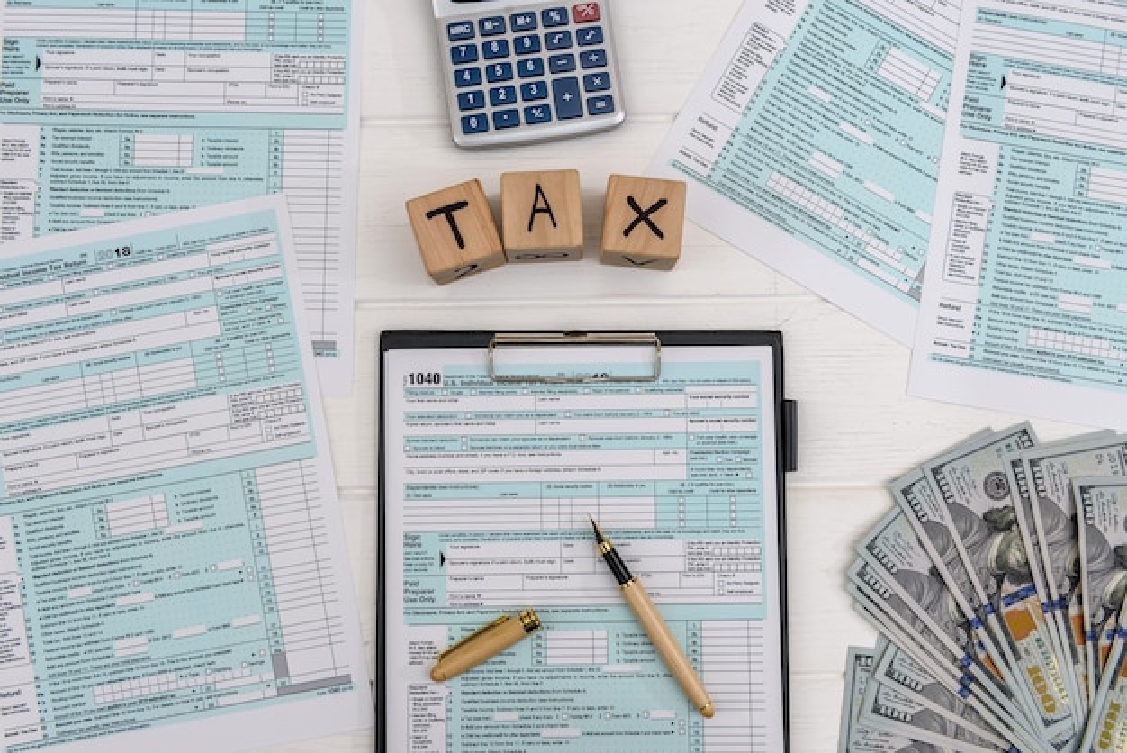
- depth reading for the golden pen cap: 88.9 centimetres
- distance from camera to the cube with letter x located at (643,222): 88.9 centimetres
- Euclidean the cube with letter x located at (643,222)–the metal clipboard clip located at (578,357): 8.5 centimetres
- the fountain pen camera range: 88.5 centimetres
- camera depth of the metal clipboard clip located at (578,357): 91.4 centimetres
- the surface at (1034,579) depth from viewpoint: 90.2 centimetres
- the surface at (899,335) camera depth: 92.2 centimetres
